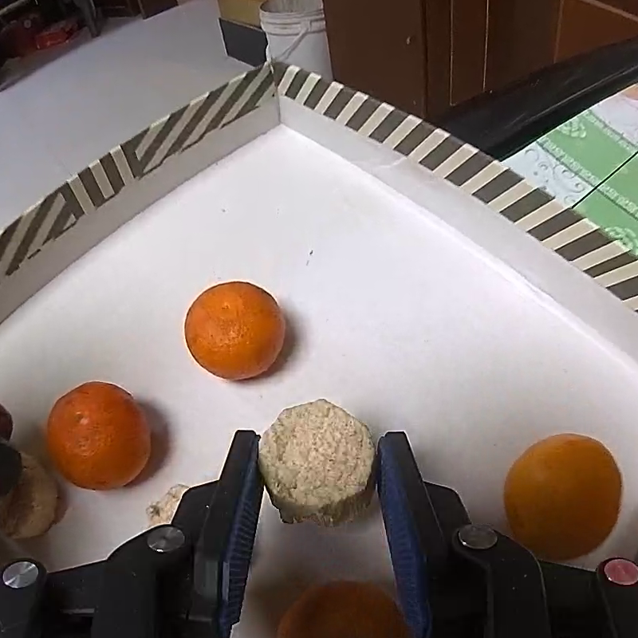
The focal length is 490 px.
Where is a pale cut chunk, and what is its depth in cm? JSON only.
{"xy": [317, 470], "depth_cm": 11.0}
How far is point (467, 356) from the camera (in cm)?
15.5
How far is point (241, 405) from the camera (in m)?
0.152
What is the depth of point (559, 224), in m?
0.146
